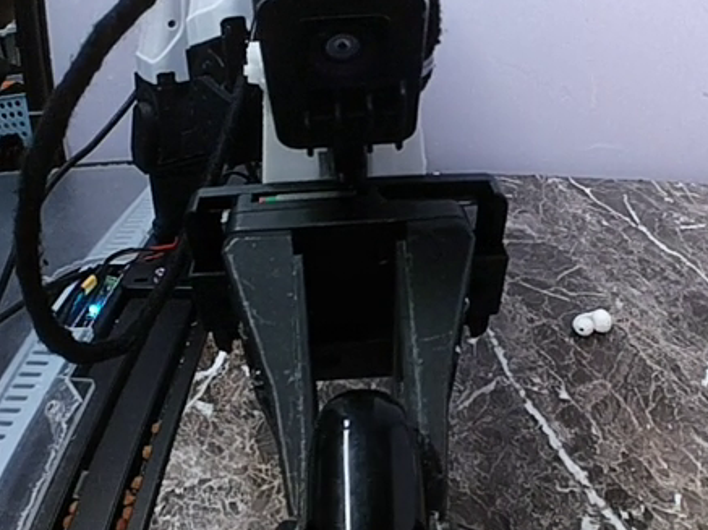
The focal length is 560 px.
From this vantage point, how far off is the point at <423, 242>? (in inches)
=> 5.8 in
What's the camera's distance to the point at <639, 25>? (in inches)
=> 22.9 in
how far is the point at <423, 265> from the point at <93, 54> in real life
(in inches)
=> 3.7 in
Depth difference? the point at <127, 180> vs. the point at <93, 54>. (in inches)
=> 19.5 in
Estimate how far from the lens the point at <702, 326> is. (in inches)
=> 14.1 in
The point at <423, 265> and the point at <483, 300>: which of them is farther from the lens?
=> The point at <483, 300>
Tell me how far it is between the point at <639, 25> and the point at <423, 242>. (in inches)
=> 24.4 in
